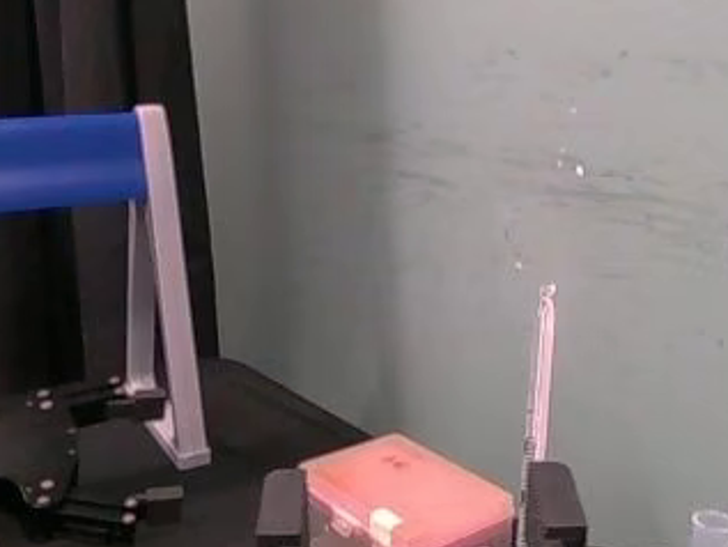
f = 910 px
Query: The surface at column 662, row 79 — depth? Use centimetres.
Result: Around 78.4 centimetres.
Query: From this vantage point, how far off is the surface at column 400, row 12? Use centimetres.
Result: Around 106.6 centimetres.
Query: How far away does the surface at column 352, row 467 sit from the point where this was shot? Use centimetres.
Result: Around 59.6 centimetres.
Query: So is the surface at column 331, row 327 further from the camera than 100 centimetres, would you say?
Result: Yes.
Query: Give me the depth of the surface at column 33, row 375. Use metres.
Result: Around 1.189 metres.
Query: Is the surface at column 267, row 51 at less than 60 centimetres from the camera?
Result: No.
